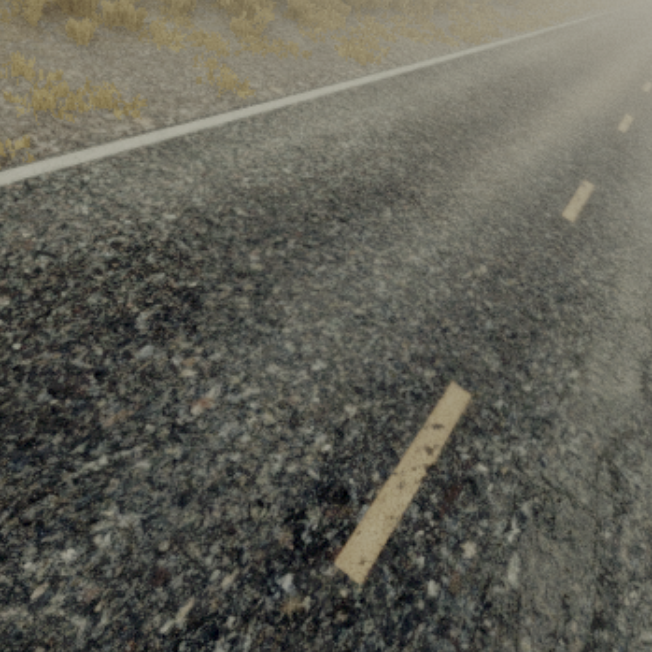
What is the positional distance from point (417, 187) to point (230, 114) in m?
2.20

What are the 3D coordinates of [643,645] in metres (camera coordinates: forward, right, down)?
(3.33, 1.81, 1.81)

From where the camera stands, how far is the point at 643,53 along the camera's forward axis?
71.6 ft

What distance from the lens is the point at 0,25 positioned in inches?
260

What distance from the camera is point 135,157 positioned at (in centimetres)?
531

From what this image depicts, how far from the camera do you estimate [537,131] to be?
380 inches

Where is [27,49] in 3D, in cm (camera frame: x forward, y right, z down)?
(641, -310, -291)

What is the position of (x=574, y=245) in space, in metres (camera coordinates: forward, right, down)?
(6.85, 2.96, -0.96)

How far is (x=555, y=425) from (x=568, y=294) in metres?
2.02

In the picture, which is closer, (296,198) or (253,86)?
(296,198)

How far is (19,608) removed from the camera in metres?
2.54

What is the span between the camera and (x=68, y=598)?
103 inches

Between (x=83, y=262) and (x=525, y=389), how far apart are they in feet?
11.0

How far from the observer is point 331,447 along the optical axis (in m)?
3.60

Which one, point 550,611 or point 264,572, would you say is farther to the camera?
point 550,611

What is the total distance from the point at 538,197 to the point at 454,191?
4.86 ft

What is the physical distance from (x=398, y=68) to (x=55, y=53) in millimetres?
5550

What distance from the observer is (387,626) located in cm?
293

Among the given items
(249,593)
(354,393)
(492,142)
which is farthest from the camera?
(492,142)

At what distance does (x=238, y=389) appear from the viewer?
3698 millimetres

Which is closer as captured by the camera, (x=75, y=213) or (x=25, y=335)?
(x=25, y=335)

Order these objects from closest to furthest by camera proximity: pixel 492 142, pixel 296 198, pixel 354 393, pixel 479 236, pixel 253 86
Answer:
pixel 354 393 → pixel 296 198 → pixel 479 236 → pixel 253 86 → pixel 492 142

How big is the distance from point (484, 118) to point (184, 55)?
463cm
